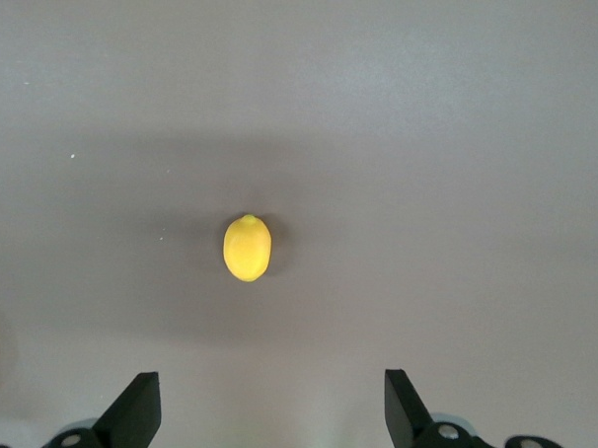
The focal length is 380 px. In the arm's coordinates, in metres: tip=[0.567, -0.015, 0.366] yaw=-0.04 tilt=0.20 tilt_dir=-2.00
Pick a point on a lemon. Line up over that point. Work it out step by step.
Lemon: pixel (248, 237)
Going straight down, the gripper lands at: (307, 200)
Error right in the picture ≈ -0.074 m
Error up in the picture ≈ -0.037 m
Picture right, in the arm's axes = (cos(yaw), sin(yaw)) = (cos(-0.04), sin(-0.04)) = (0.999, -0.040)
Picture up, in the arm's axes = (-sin(yaw), cos(yaw)) = (0.040, 0.999)
Move = error right × picture right + error up × picture up = -0.074 × (0.999, -0.040) + (-0.037) × (0.040, 0.999) = (-0.075, -0.034) m
Goal = tip + move = (0.567, -0.015) + (-0.075, -0.034) = (0.492, -0.049) m
Length of the move = √((-0.075)² + (-0.034)²) = 0.082 m
Lined up to begin with (within 0.02 m)? 0.082 ≥ 0.02, so no
